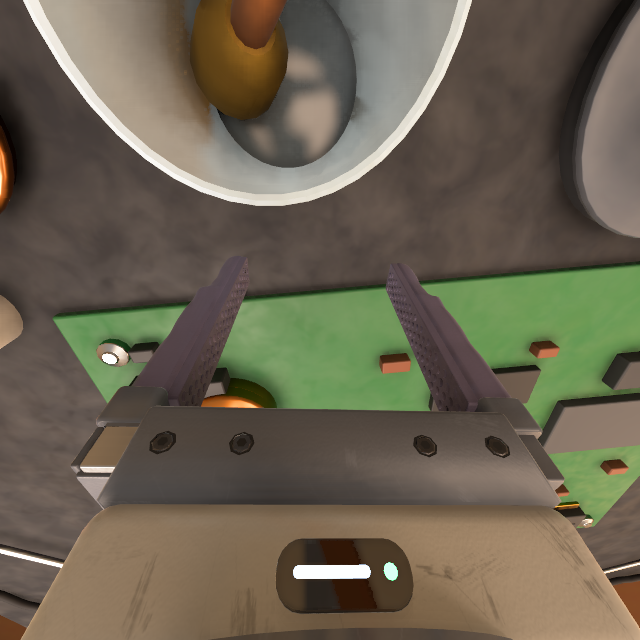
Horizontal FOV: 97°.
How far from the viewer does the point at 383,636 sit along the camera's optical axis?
0.097ft

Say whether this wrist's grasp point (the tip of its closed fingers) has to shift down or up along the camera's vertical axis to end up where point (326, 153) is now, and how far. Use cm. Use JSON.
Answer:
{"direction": "up", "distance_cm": 8.6}

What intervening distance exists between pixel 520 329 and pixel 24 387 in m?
0.503

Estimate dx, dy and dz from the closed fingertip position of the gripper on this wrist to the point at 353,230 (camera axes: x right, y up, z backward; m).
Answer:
(0.028, 0.045, -0.063)

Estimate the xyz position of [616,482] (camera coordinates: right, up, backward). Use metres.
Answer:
(0.461, -0.252, -0.441)

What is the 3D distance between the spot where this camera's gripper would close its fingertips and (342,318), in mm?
99

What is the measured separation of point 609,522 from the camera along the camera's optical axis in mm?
537

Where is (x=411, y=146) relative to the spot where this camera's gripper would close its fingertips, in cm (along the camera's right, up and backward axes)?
(6.5, 9.5, -3.5)

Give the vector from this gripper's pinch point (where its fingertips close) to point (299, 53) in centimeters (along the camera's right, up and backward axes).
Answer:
(-1.2, 13.0, -0.2)

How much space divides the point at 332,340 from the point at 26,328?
0.278m

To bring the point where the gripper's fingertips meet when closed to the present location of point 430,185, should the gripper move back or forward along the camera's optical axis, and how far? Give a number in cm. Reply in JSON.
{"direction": "forward", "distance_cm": 4.9}

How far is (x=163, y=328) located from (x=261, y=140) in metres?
0.175

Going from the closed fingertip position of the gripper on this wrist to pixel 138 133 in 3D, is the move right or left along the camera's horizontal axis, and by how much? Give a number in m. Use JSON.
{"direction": "left", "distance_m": 0.047}

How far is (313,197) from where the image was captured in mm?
81

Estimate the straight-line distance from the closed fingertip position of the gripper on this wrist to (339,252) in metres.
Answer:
0.079

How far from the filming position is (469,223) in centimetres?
23.1

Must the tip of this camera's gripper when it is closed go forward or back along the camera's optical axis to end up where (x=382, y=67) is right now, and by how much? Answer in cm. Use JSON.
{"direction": "back", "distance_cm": 4.5}

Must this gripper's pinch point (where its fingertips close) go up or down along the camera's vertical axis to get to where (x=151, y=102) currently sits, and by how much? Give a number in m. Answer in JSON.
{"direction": "up", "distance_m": 0.044}

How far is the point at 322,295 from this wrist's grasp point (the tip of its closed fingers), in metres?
0.081

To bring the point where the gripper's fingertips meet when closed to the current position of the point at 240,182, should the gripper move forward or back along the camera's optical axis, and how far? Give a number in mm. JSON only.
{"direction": "back", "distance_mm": 71}
